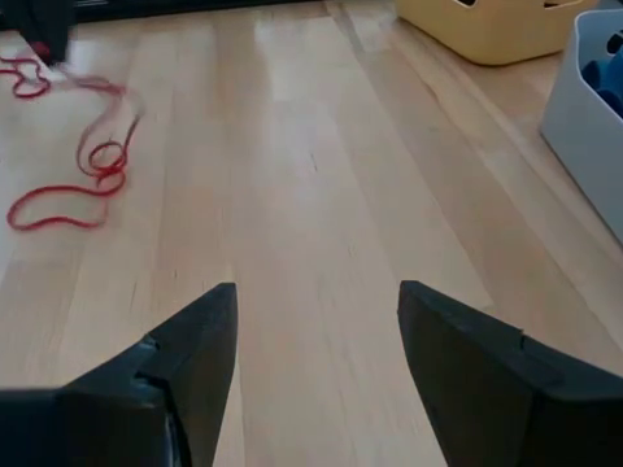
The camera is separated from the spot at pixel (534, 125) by 35.8 centimetres.
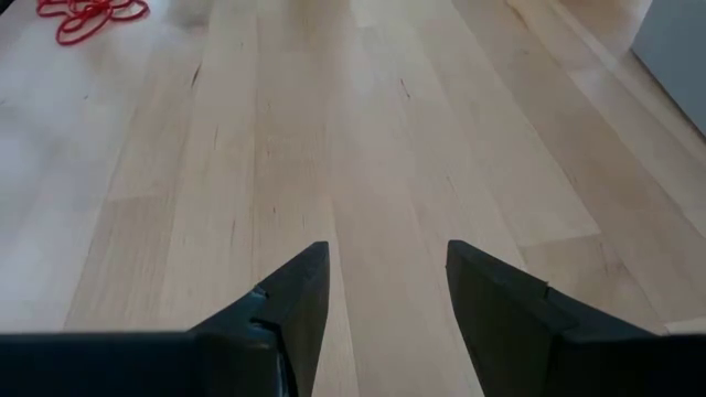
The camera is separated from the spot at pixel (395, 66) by 28.9 centimetres.
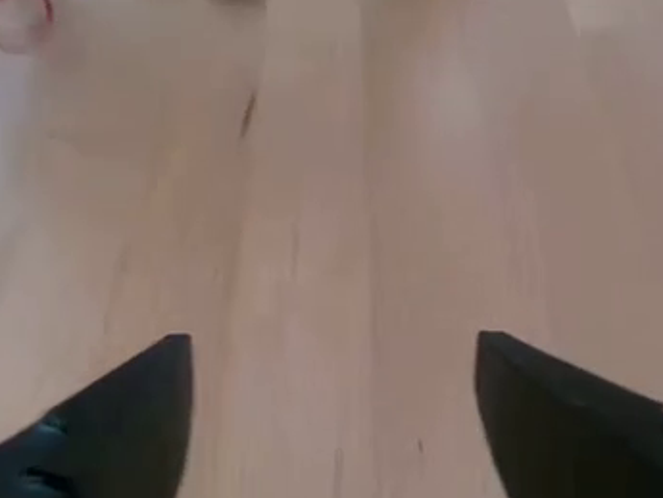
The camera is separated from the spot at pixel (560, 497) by 8.2 centimetres.
